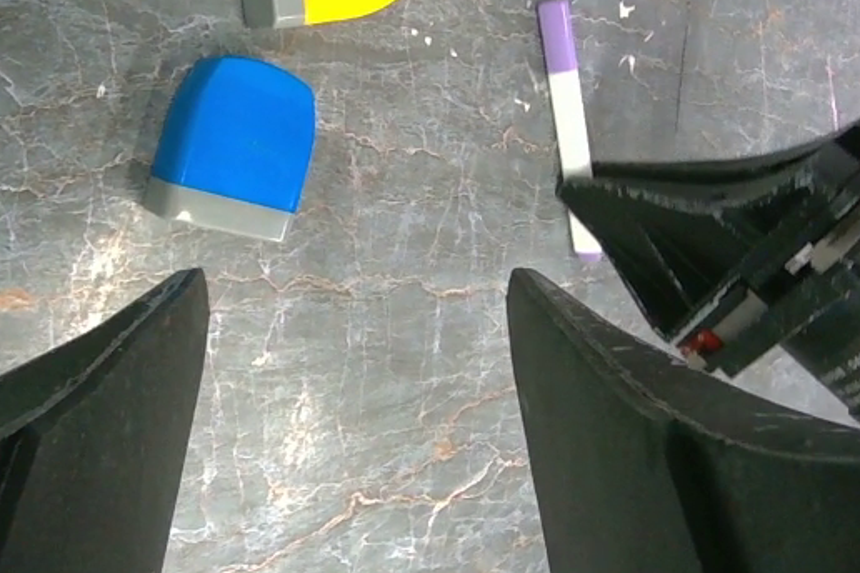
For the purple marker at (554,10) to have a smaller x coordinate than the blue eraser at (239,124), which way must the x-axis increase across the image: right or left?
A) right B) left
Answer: B)
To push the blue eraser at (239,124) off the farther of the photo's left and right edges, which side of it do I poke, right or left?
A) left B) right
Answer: A)
